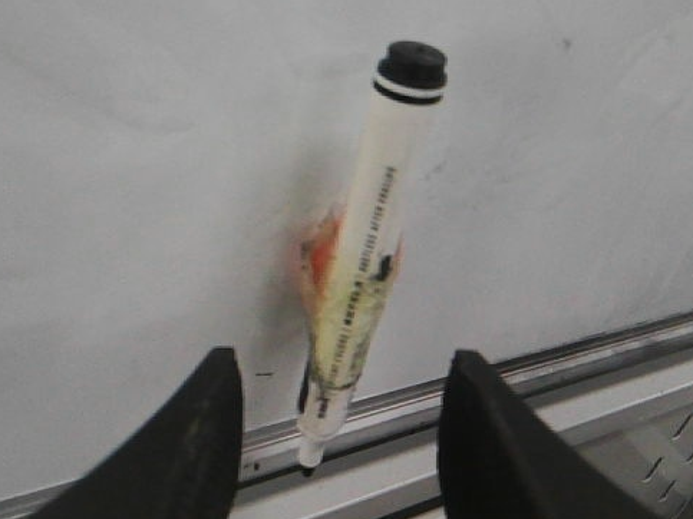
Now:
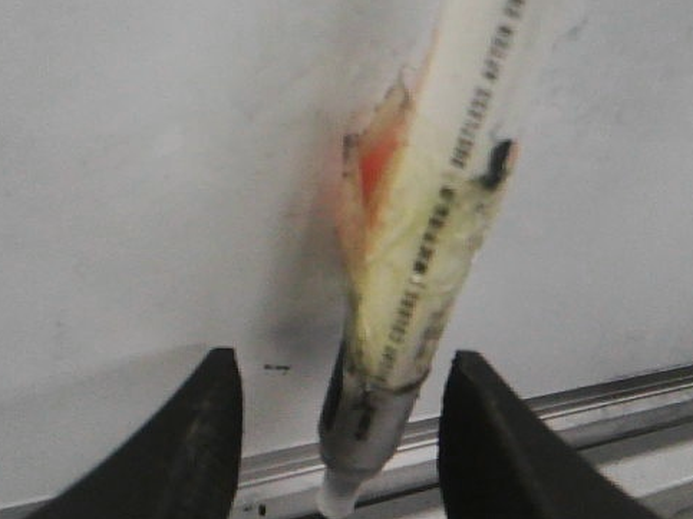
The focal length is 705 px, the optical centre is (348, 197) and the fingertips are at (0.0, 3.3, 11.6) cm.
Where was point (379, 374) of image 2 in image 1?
[330, 380]
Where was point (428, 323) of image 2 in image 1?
[355, 350]
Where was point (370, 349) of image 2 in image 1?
[323, 366]
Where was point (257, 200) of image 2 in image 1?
[252, 280]
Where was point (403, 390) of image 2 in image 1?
[345, 388]
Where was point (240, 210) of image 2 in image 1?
[242, 286]
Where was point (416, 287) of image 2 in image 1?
[346, 332]
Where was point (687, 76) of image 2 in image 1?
[516, 180]
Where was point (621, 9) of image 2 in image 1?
[467, 152]
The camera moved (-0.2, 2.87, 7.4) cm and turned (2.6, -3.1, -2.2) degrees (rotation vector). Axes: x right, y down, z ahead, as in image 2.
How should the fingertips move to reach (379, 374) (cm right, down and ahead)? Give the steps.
Match in image 1: (330, 380)
Lens distortion: small
Without the rotation = (330, 380) rotated by (-2.6, 3.1, 2.2) degrees = (360, 414)
Disparity in y = 414 - 374 = 40 px
Pixels from centre = 414 - 197 = 217 px
Depth = (focal length × move down - pixels from centre × move ahead) / disparity = (705 × 2.87 - 217 × 7.4) / 40 = (2023.35 - 1605.8) / 40 = 417.55 / 40 = 10.4 cm
Right of the camera = (x - centre x) × depth / focal length = (379 - 348) × 10.4 / 705 = 0.5 cm
Down from the camera = (y - centre y) × depth / focal length = (374 - 197) × 10.4 / 705 = 2.6 cm
From the fingertips = (right, down, depth) - fingertips = (0.5, 2.6, 10.4) - (0.0, 3.3, 11.6) = (0.5, -0.7, -1.2) cm
Is that point where the fingertips would close? maybe
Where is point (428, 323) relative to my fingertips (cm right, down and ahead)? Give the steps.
Match in image 1: (355, 350)
Lens distortion: small
Without the rotation = (355, 350) rotated by (-2.6, 3.1, 2.2) degrees = (387, 385)
Disparity in y = 385 - 323 = 62 px
Pixels from centre = 385 - 197 = 188 px
Depth = (focal length × move down - pixels from centre × move ahead) / disparity = (705 × 2.87 - 188 × 7.4) / 62 = (2023.35 - 1391.2) / 62 = 632.15 / 62 = 10.2 cm
Right of the camera = (x - centre x) × depth / focal length = (428 - 348) × 10.2 / 705 = 1.2 cm
Down from the camera = (y - centre y) × depth / focal length = (323 - 197) × 10.2 / 705 = 1.8 cm
From the fingertips = (right, down, depth) - fingertips = (1.2, 1.8, 10.2) - (0.0, 3.3, 11.6) = (1.2, -1.5, -1.4) cm
Is that point where the fingertips would close? no
